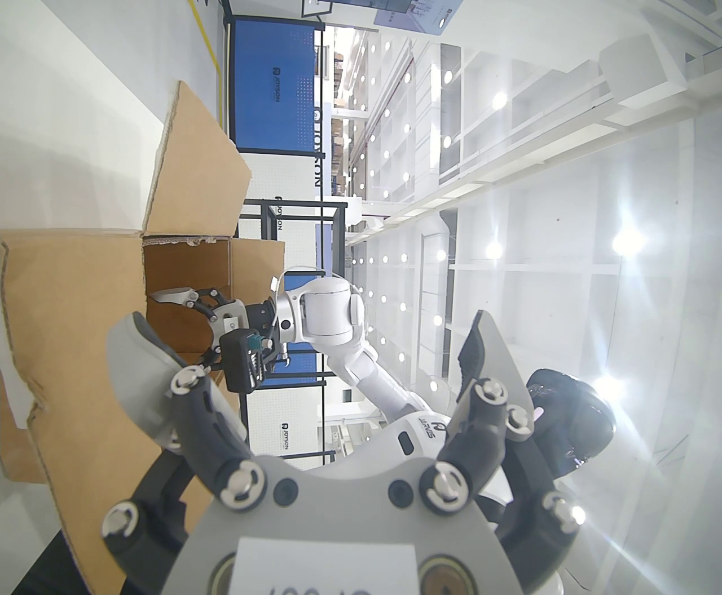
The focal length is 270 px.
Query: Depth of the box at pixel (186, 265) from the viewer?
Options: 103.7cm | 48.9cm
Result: 48.9cm
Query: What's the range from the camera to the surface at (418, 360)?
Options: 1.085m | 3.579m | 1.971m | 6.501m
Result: 6.501m
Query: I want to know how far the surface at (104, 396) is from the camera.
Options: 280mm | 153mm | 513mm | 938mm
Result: 153mm
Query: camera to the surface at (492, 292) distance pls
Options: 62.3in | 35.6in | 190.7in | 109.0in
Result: 190.7in
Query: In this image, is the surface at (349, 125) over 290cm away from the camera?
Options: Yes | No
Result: Yes
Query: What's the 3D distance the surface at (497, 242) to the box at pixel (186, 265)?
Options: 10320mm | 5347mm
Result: 5347mm
